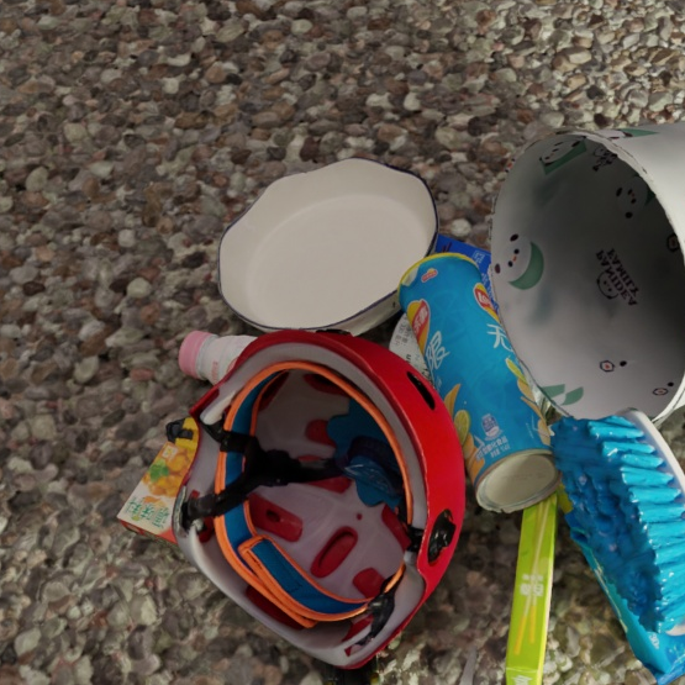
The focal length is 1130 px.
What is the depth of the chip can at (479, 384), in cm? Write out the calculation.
Edge pixels: (430, 254), (532, 506)
Physical span parallel to the image plane ≈ 20.8 cm
Span in the image = sqrt((532 - 430)^2 + (506 - 254)^2) = 272 px
Distance from the camera = focal length * physical span / span in the image = 1130 * 20.8 / 272 = 86.4 cm
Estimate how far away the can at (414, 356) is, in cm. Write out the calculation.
Edge pixels: (391, 334), (550, 423)
Physical span parallel to the image plane ≈ 15.5 cm
Span in the image = sqrt((550 - 391)^2 + (423 - 334)^2) = 182 px
Distance from the camera = focal length * physical span / span in the image = 1130 * 15.5 / 182 = 96.2 cm
